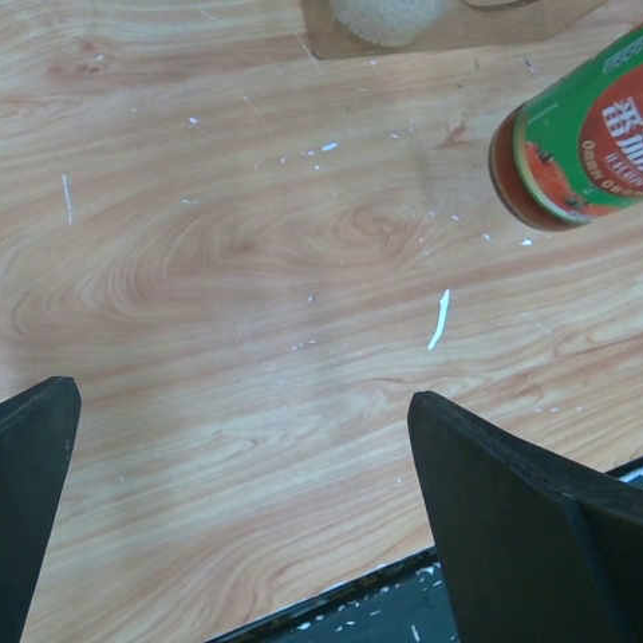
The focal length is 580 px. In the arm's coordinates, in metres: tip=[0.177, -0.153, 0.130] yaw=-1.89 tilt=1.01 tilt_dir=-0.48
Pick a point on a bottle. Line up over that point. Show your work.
Bottle: pixel (631, 121)
Spot straight below the gripper: (176, 396)
Offset right in the image ≈ 0.120 m
Offset up in the image ≈ 0.087 m
Image right, in the arm's axes = (cos(yaw), sin(yaw)) = (cos(-1.89), sin(-1.89)) = (-0.314, -0.949)
Image up, in the arm's axes = (-sin(yaw), cos(yaw)) = (0.949, -0.314)
Move = offset right × image right + offset up × image up = 0.120 × (-0.314, -0.949) + 0.087 × (0.949, -0.314) = (0.045, -0.141) m
New position = tip + move = (0.177, -0.153) + (0.045, -0.141) = (0.222, -0.294) m
Length of the move = √(0.045² + (-0.141)²) = 0.148 m
Lined up before moving (within 0.02 m)? 0.148 ≥ 0.02, so no
